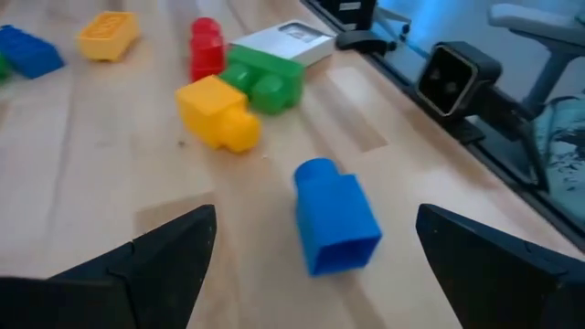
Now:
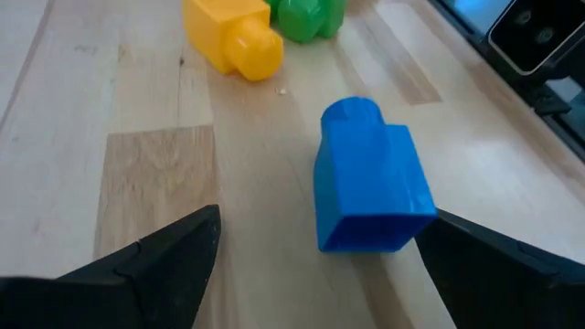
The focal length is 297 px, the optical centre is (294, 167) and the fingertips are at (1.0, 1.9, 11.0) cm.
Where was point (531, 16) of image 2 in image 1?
[440, 74]
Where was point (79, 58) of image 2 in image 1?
[100, 151]
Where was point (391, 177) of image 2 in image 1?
[349, 213]
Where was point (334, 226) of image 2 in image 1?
[316, 255]
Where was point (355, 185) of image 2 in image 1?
[324, 224]
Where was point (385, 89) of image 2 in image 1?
[341, 142]
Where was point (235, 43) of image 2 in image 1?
[223, 128]
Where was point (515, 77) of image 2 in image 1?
[440, 117]
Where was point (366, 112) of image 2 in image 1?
[325, 169]
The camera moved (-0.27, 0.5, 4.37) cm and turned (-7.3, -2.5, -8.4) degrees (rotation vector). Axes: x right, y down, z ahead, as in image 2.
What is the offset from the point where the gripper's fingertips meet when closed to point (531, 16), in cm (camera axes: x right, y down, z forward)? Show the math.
Match in image 1: (440, 74)
Lens distortion: small
Corrected for the turn = (440, 74) rotated by (7.3, 2.5, 8.4) degrees = (480, 53)
Disparity in x = 480 − 531 = -51 px
Pixels from centre = 480 − 294 = 186 px
Depth = (focal length × move right − pixels from centre × move ahead) / disparity = (297 × (-0.27) − 186 × 4.37) / (-51) = (-80.19 − 812.82) / (-51) = -893.01 / (-51) = 17.5 cm
Right of the camera ≈ 14.2 cm
Down from the camera ≈ -9.0 cm
From the fingertips = (right, down, depth) − fingertips = (14.2, -9.0, 17.5) − (1.0, 1.9, 11.0) = (13.2, -10.9, 6.5) cm
Between the fingers? no
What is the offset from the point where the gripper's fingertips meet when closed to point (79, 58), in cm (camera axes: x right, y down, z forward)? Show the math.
Match in image 1: (100, 151)
Lens distortion: small
Corrected for the turn = (100, 151) rotated by (7.3, 2.5, 8.4) degrees = (121, 86)
Disparity in x = 121 − 79 = 42 px
Pixels from centre = 121 − 294 = -173 px
Depth = (focal length × move right − pixels from centre × move ahead) / disparity = (297 × (-0.27) − (-173) × 4.37) / 42 = (-80.19 − (-756.01)) / 42 = 675.82 / 42 = 16.1 cm
Right of the camera ≈ -11.8 cm
Down from the camera ≈ -6.0 cm
From the fingertips = (right, down, depth) − fingertips = (-11.8, -6.0, 16.1) − (1.0, 1.9, 11.0) = (-12.8, -7.9, 5.1) cm
Between the fingers? no
